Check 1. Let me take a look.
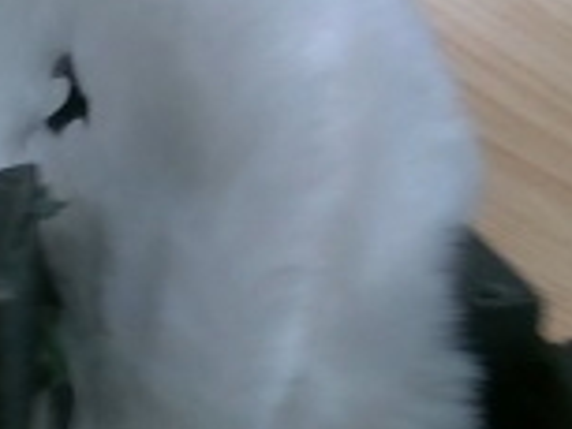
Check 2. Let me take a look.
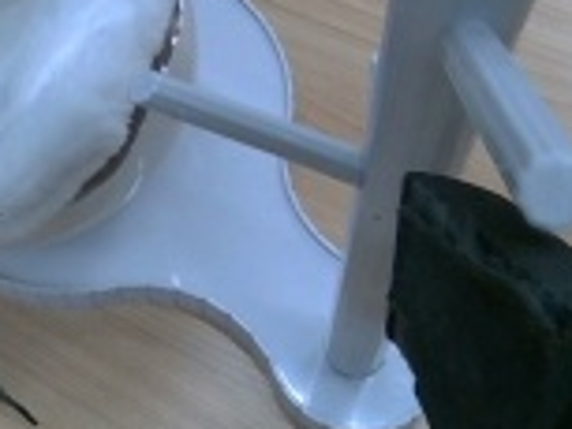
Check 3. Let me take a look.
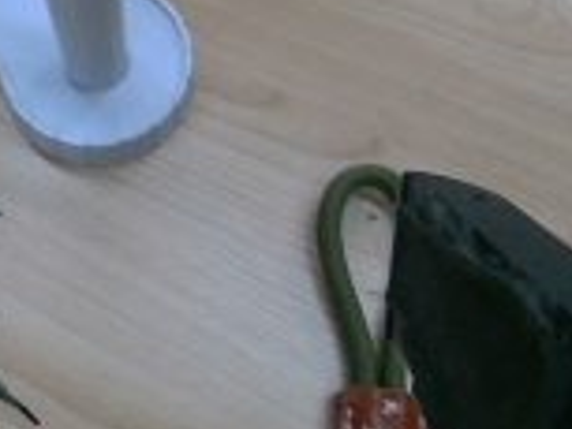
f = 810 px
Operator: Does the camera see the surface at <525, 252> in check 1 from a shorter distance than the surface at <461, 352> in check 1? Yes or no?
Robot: no
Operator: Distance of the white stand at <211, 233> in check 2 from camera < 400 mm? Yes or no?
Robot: yes
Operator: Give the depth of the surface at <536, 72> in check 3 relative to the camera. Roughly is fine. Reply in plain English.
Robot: The camera sees the surface at <536, 72> in check 3 at a depth of 274 mm.
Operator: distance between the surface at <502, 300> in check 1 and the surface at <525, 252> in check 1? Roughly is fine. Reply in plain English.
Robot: Measured in 3D, the distance from the surface at <502, 300> in check 1 to the surface at <525, 252> in check 1 is 156 mm.
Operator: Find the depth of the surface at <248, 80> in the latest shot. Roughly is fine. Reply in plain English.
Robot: The range from the camera to the surface at <248, 80> in the latest shot is 258 mm.
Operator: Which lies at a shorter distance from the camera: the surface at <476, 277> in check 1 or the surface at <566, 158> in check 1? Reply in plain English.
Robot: Comparing the surface at <476, 277> in check 1 with the surface at <566, 158> in check 1, the nearer to the camera is the surface at <476, 277> in check 1.
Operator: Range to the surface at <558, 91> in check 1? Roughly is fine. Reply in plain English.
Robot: The camera is separated from the surface at <558, 91> in check 1 by 255 mm.
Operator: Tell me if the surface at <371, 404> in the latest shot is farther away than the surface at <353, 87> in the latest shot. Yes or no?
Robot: no
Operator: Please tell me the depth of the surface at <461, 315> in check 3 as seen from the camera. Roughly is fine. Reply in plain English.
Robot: The estimated depth of the surface at <461, 315> in check 3 from the camera is 89 mm.
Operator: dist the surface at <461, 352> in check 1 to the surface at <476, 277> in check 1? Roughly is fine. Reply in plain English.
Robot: A string stretched from the surface at <461, 352> in check 1 to the surface at <476, 277> in check 1 would measure 9 mm.
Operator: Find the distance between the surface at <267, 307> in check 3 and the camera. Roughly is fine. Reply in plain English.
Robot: Judging by eye, the surface at <267, 307> in check 3 is 238 mm from the camera.
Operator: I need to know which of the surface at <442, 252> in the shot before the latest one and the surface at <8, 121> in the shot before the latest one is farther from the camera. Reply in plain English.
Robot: Of the surface at <442, 252> in the shot before the latest one and the surface at <8, 121> in the shot before the latest one, the camera is farther from the surface at <8, 121> in the shot before the latest one.
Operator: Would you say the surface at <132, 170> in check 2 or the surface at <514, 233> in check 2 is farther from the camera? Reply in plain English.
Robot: Ranking the surface at <132, 170> in check 2 and the surface at <514, 233> in check 2 by depth, the farther comes out as the surface at <132, 170> in check 2.
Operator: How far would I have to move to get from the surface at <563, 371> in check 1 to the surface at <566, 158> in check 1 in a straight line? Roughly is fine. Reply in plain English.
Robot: Going straight from the surface at <563, 371> in check 1 to the surface at <566, 158> in check 1 covers 183 mm.
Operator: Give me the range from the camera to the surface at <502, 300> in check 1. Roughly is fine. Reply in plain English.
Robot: In camera coordinates, the surface at <502, 300> in check 1 has a depth of 84 mm.
